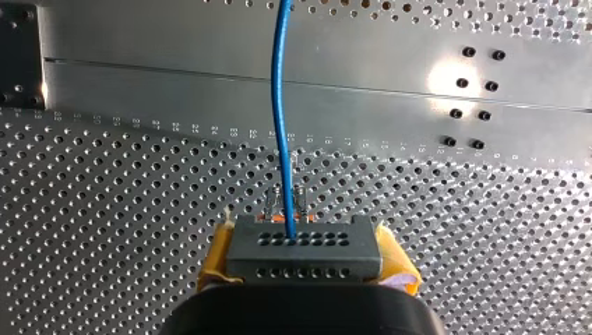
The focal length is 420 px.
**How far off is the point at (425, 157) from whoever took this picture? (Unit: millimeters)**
449 millimeters.

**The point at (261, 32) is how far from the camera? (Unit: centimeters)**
40.8 centimeters.

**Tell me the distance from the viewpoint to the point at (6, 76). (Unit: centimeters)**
41.3 centimeters.

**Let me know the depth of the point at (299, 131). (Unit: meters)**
0.439 meters.

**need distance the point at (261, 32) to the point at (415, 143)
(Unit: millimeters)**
193 millimeters.

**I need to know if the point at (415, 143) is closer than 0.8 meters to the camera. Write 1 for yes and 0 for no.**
1

